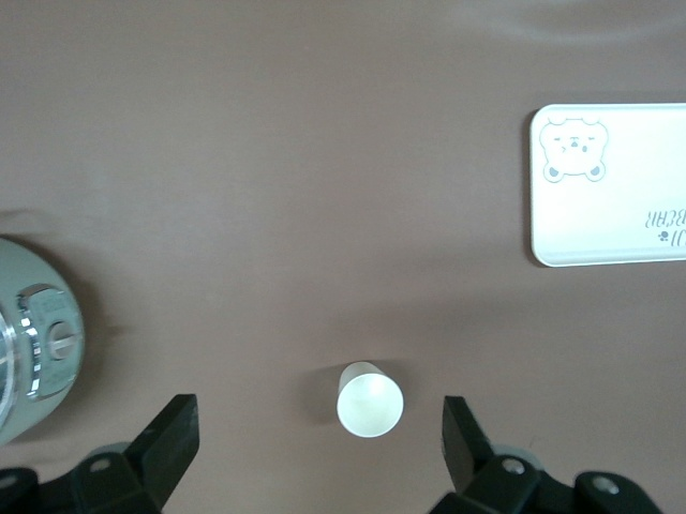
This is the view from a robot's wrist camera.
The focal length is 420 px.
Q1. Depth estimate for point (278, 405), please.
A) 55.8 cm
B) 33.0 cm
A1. A

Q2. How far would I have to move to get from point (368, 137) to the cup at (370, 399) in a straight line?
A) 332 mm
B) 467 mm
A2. A

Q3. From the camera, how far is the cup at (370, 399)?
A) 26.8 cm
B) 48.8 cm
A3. B

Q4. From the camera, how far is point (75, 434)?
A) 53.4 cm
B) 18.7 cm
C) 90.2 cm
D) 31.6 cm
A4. A

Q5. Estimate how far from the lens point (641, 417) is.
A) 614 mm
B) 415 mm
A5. A

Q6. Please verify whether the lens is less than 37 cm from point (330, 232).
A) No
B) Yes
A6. A

